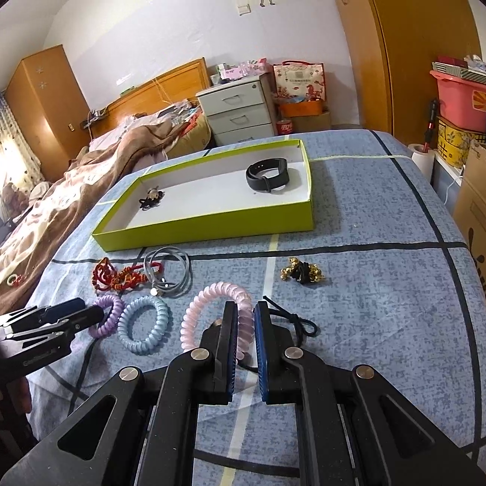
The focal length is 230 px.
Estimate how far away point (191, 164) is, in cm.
32.8
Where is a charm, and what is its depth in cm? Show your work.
Pixel: (154, 196)
Opposite edges: (141, 209), (160, 190)
Size in the image = √((160 − 141)² + (209 − 190)²) = 27 px
Physical size ≈ 4.0 cm
Distance = focal length × physical size ÷ size in the image = 230 × 4.0 ÷ 27 = 34.1 cm
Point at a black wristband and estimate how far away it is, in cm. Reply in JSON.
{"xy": [263, 182], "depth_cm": 25.0}
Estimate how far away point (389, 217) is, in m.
0.18
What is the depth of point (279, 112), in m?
1.32
